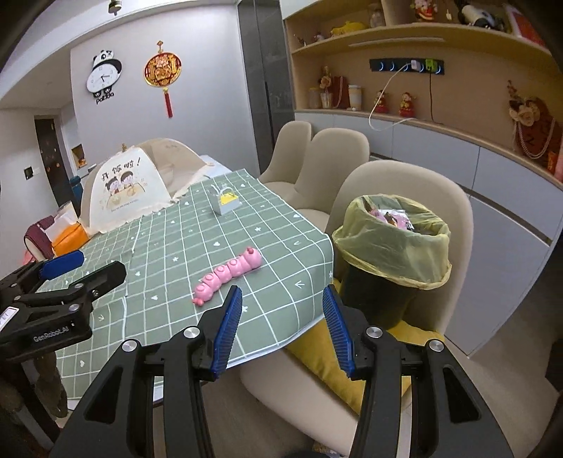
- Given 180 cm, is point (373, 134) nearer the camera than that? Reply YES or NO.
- YES
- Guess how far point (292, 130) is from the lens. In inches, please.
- Close to 53.2 in.
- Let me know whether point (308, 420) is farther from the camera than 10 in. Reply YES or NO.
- YES
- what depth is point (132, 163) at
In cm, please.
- Around 63.5 cm.
